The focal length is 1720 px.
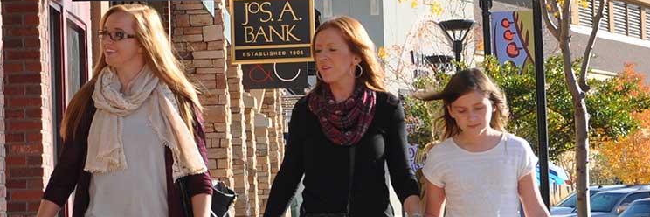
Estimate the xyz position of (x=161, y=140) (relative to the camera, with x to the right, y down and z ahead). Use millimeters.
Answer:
(-589, 114, 6167)

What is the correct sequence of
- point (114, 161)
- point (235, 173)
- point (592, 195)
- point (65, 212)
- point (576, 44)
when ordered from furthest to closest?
point (576, 44)
point (592, 195)
point (235, 173)
point (65, 212)
point (114, 161)

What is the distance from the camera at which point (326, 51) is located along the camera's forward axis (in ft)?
20.6

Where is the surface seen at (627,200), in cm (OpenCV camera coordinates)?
(560, 172, 3246)

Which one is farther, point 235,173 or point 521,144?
point 235,173

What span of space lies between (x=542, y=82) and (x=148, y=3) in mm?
6115

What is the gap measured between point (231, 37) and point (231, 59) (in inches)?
27.1

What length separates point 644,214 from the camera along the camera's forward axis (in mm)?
29327

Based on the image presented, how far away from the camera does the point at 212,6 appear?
59.5ft

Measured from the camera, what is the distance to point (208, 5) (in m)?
18.1

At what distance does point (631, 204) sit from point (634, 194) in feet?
9.09

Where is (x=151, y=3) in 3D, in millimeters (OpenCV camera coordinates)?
(-1651, -998, 16328)

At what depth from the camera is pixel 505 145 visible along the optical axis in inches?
253

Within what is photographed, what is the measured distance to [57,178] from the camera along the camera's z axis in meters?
6.26

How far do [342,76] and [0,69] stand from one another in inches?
170

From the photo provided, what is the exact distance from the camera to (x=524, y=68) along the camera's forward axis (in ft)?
118

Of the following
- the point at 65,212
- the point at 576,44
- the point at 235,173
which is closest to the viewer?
the point at 65,212

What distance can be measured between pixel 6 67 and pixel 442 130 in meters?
4.63

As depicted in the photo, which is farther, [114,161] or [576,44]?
[576,44]

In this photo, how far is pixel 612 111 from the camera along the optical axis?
130ft

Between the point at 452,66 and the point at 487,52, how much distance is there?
10945 mm

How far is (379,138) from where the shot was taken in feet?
20.5

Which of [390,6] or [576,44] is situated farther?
[576,44]
